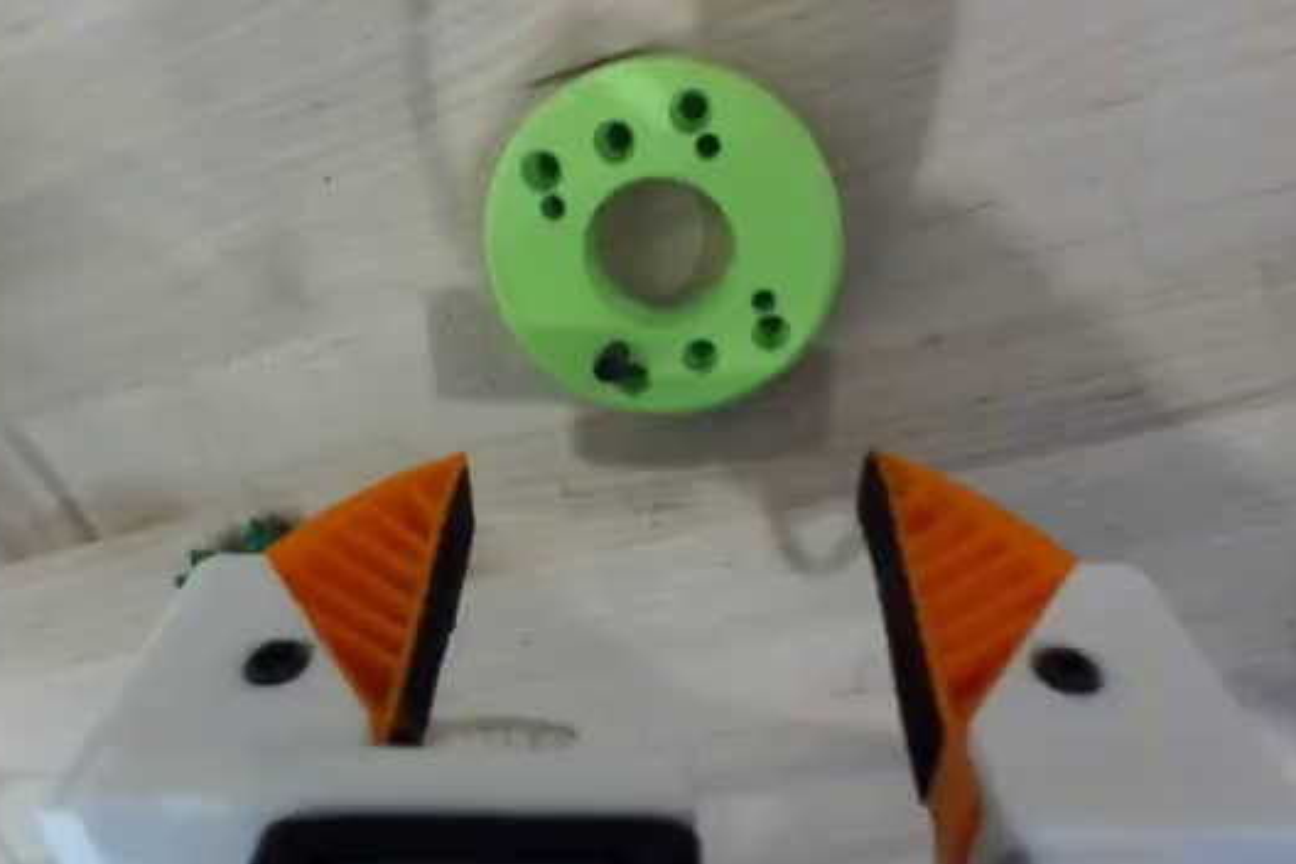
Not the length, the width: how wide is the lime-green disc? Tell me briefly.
Around 8.6 centimetres across.

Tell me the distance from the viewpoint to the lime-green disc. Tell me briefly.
Roughly 20.5 centimetres from the viewpoint.

